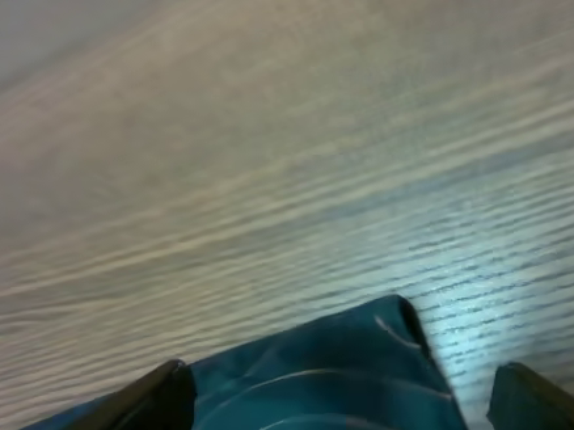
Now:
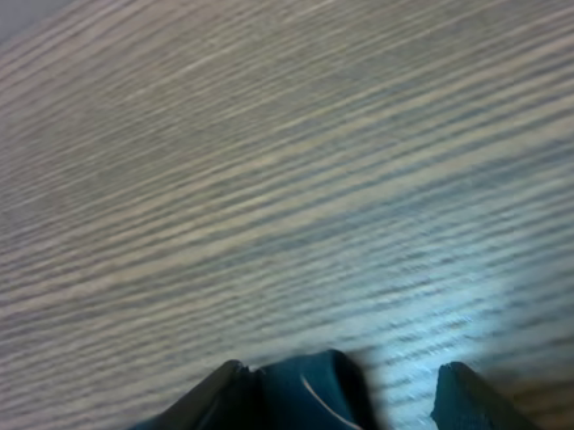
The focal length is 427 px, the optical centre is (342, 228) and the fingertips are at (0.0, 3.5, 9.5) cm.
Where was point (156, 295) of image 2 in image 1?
[246, 250]
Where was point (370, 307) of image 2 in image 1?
[410, 257]
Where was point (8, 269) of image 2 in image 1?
[120, 231]
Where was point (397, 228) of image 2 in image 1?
[431, 200]
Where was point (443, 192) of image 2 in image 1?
[462, 175]
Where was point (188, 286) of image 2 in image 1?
[270, 243]
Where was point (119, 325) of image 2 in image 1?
[217, 272]
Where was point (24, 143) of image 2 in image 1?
[118, 131]
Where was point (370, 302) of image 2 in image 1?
[410, 253]
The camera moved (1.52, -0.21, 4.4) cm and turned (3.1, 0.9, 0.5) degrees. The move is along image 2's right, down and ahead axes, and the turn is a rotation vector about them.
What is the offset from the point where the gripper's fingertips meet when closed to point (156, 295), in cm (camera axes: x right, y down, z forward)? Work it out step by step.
In image 1: (246, 250)
Lens distortion: small
Without the rotation = (246, 250) rotated by (-3.1, -0.9, -0.5) degrees = (239, 274)
Parallax in x = 239 − 156 = 83 px
Pixels from centre = 239 − 342 = -103 px
Depth = (focal length × move right − pixels from centre × move ahead) / parallax = (427 × 1.52 − (-103) × 4.4) / 83 = (649.04 − (-453.2)) / 83 = 1102.24 / 83 = 13.3 cm
Right of the camera = (x − centre x) × depth / focal length = (156 − 342) × 13.3 / 427 = -5.8 cm
Down from the camera = (y − centre y) × depth / focal length = (295 − 228) × 13.3 / 427 = 2.1 cm
From the fingertips = (right, down, depth) − fingertips = (-5.8, 2.1, 13.3) − (0.0, 3.5, 9.5) = (-5.8, -1.4, 3.8) cm
Is that point where the fingertips would close? no
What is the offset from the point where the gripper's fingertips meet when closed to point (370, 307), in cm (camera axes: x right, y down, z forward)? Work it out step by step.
In image 1: (410, 257)
Lens distortion: small
Without the rotation = (410, 257) rotated by (-3.1, -0.9, -0.5) degrees = (404, 280)
Parallax in x = 404 − 370 = 34 px
Pixels from centre = 404 − 342 = 62 px
Depth = (focal length × move right − pixels from centre × move ahead) / parallax = (427 × 1.52 − 62 × 4.4) / 34 = (649.04 − 272.8) / 34 = 376.24 / 34 = 11.1 cm
Right of the camera = (x − centre x) × depth / focal length = (370 − 342) × 11.1 / 427 = 0.7 cm
Down from the camera = (y − centre y) × depth / focal length = (307 − 228) × 11.1 / 427 = 2.1 cm
From the fingertips = (right, down, depth) − fingertips = (0.7, 2.1, 11.1) − (0.0, 3.5, 9.5) = (0.7, -1.4, 1.6) cm
Is that point where the fingertips would close? no
